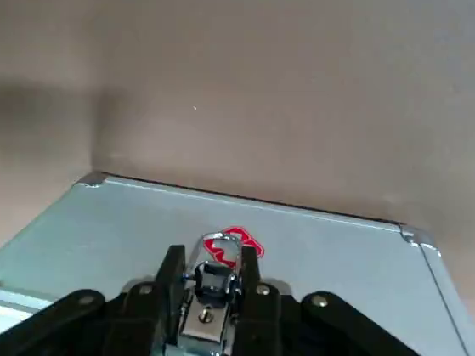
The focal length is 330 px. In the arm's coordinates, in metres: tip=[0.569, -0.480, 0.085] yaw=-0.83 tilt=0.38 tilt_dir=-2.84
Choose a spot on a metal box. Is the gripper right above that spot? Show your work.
Metal box: at (103, 239)
Going straight down, the gripper lands at: (214, 263)
Offset right in the picture ≈ -0.069 m
Offset up in the picture ≈ -0.010 m (as if seen from straight overhead; perspective puts the point's pixel above the landing spot)
Picture right, in the arm's axes = (cos(yaw), sin(yaw)) = (cos(-0.83), sin(-0.83)) = (0.675, -0.738)
Picture up, in the arm's axes = (-sin(yaw), cos(yaw)) = (0.738, 0.675)
Move = offset right * picture right + offset up * picture up = -0.069 * (0.675, -0.738) + (-0.010) * (0.738, 0.675) = (-0.054, 0.044) m
Target = tip + move = (0.569, -0.480) + (-0.054, 0.044) = (0.515, -0.436) m
Length of the move = sqrt((-0.054)^2 + 0.044^2) = 0.070 m
Lined up (within 0.02 m)? 0.070 >= 0.02, so no
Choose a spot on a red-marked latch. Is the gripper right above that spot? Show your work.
Red-marked latch: at (210, 245)
Going straight down, the gripper lands at: (214, 263)
Offset right in the picture ≈ -0.010 m
Offset up in the picture ≈ -0.015 m (as if seen from straight overhead; perspective puts the point's pixel above the landing spot)
Picture right, in the arm's axes = (cos(yaw), sin(yaw)) = (cos(-0.83), sin(-0.83)) = (0.675, -0.738)
Picture up, in the arm's axes = (-sin(yaw), cos(yaw)) = (0.738, 0.675)
Move = offset right * picture right + offset up * picture up = -0.010 * (0.675, -0.738) + (-0.015) * (0.738, 0.675) = (-0.018, -0.003) m
Target = tip + move = (0.569, -0.480) + (-0.018, -0.003) = (0.551, -0.483) m
Length of the move = sqrt((-0.018)^2 + (-0.003)^2) = 0.018 m
Lined up (within 0.02 m)? 0.018 < 0.02, so yes
